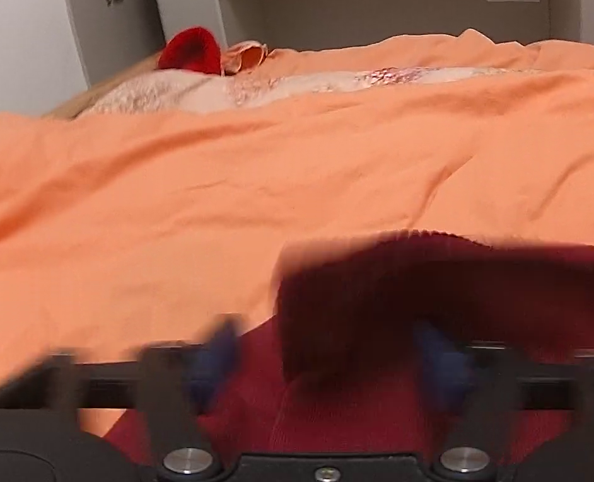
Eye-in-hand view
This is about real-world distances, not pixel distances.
- the point at column 475, row 145 to the point at column 562, row 182 straight line: 9.4 centimetres
- nearer the camera, the point at column 338, row 113 or the point at column 239, row 2: The point at column 338, row 113
- orange bedsheet position in the image: column 197, row 187
